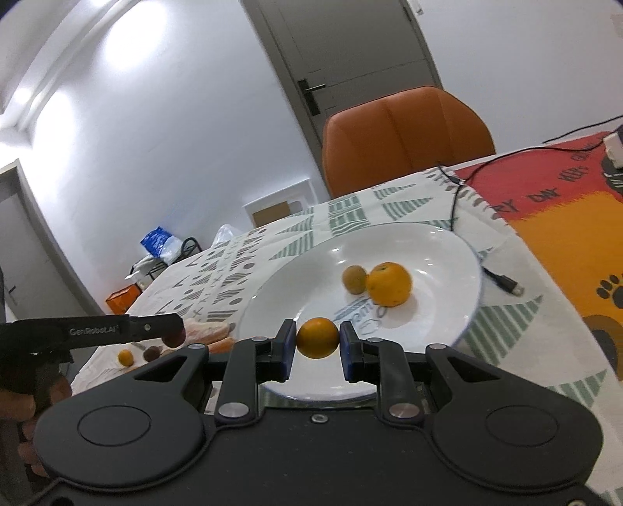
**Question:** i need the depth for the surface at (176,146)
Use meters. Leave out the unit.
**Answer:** 1.65

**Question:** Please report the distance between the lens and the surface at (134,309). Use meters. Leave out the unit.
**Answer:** 0.51

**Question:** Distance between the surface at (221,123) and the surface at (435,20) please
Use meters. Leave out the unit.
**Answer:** 1.37

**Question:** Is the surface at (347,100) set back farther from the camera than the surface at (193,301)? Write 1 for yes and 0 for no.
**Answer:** 1

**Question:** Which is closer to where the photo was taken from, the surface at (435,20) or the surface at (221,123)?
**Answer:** surface at (435,20)

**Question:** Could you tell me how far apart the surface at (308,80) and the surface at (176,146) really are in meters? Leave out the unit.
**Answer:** 0.94

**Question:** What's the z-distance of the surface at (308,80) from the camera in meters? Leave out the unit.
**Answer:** 1.44

